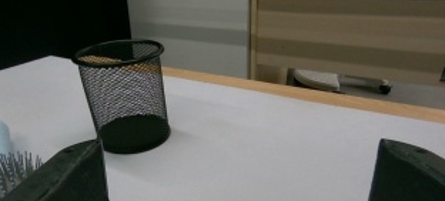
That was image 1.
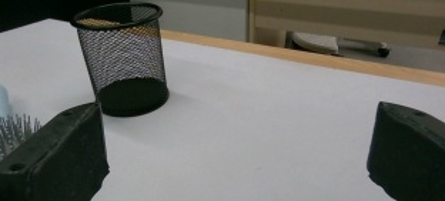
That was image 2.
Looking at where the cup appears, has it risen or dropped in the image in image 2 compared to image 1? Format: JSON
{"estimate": "risen"}
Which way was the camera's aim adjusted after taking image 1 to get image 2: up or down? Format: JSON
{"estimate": "down"}
